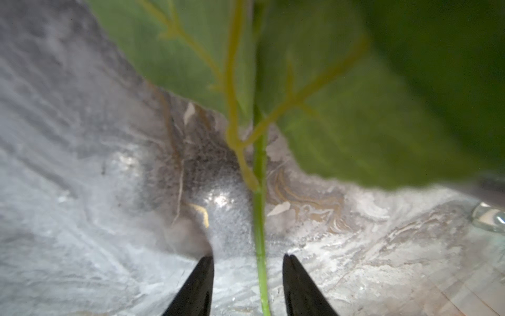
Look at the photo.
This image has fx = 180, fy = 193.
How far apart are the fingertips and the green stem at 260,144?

Approximately 2.4 in

